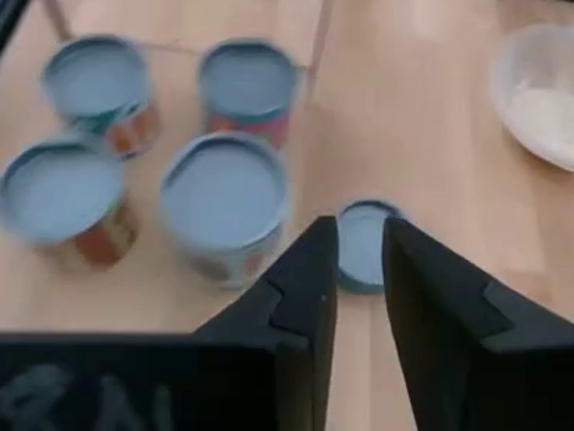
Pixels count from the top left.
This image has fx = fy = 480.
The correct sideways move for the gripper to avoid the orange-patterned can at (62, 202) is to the right.
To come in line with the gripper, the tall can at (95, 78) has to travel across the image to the right.
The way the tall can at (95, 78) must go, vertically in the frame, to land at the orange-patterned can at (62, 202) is down.
